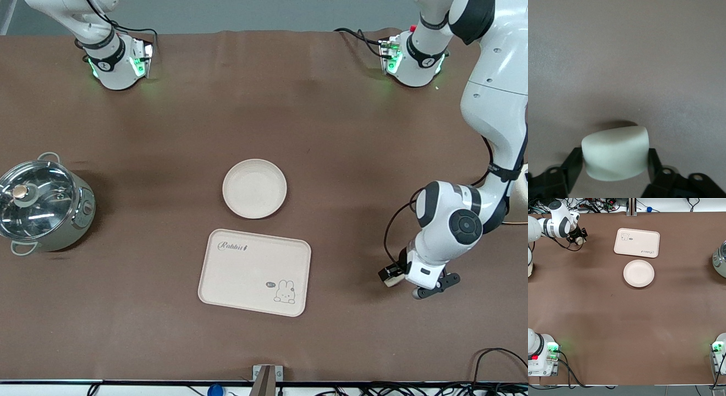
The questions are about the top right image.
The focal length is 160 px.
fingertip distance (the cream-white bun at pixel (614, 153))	4 centimetres
